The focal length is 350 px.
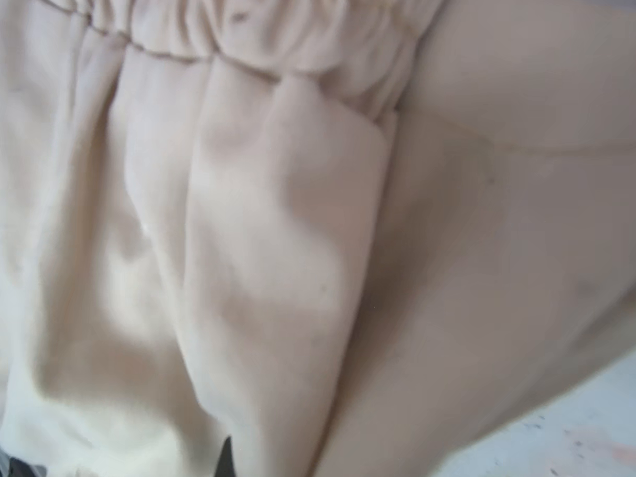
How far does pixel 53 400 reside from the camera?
0.299ft

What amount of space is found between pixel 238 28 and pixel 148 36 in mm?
23

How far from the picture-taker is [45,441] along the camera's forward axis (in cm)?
10.5

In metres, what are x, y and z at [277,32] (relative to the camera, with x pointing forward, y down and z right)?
(0.063, -0.034, -0.008)

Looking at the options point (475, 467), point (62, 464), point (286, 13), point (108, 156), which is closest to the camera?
point (286, 13)

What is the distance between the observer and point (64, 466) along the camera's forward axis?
11.1 cm

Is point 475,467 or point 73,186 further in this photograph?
point 475,467

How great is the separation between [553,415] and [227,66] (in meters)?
0.169

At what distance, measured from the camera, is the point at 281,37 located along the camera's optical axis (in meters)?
0.064

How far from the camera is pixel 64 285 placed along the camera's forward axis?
0.089m

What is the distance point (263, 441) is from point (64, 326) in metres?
0.067

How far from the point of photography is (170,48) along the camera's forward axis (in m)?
0.070

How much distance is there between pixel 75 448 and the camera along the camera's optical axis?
4.09 inches

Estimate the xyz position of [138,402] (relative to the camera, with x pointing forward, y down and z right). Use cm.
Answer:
(9.3, 4.4, -5.2)

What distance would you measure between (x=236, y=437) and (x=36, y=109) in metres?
0.098

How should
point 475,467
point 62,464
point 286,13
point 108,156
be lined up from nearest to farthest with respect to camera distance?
point 286,13 → point 108,156 → point 62,464 → point 475,467

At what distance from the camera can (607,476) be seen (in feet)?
0.487

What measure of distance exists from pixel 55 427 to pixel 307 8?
13.0cm

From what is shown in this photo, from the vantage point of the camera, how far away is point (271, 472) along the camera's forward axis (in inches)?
2.93

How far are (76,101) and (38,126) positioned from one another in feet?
0.073

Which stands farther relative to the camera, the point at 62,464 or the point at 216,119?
the point at 62,464

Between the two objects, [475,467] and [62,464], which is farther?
[475,467]

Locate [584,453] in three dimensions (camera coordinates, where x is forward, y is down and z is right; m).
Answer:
(0.151, 0.076, 0.097)
